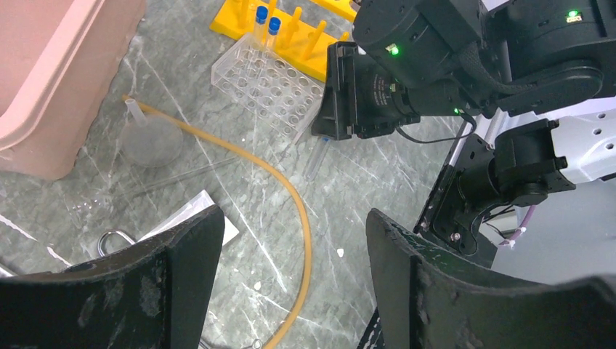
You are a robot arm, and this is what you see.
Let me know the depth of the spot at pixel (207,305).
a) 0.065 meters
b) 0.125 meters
b
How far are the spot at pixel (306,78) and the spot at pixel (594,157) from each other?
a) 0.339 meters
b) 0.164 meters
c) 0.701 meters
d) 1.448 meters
a
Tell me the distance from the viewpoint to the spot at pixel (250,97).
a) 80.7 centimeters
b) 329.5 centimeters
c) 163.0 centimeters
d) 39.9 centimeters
d
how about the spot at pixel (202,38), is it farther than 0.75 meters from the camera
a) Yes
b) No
b
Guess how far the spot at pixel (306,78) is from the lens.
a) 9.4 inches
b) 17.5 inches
b
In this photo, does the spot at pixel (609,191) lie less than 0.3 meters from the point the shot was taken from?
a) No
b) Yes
a
